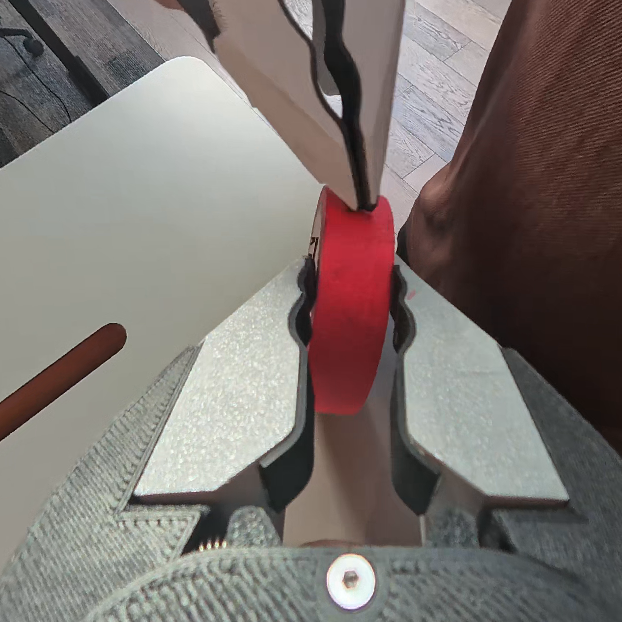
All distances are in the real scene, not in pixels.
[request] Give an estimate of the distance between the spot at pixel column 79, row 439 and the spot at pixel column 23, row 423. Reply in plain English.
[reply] The actual distance between the spot at pixel column 79, row 439 and the spot at pixel column 23, row 423 is close to 38mm.
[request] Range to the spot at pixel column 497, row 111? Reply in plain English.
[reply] The photo places the spot at pixel column 497, row 111 at a depth of 189mm.
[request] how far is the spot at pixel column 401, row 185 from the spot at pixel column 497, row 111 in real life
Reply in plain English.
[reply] Going straight from the spot at pixel column 497, row 111 to the spot at pixel column 401, row 185 covers 1257mm.
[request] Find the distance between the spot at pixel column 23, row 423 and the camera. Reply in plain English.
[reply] From the lens, the spot at pixel column 23, row 423 is about 245mm away.
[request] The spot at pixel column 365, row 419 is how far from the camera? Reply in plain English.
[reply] From the viewpoint of this photo, the spot at pixel column 365, row 419 is 205mm away.
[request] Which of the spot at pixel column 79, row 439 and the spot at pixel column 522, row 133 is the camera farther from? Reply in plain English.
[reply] Checking the spot at pixel column 79, row 439 against the spot at pixel column 522, row 133, the farther from the camera turns out to be the spot at pixel column 79, row 439.
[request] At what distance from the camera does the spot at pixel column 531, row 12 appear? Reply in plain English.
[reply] The spot at pixel column 531, row 12 sits 162mm from the camera.
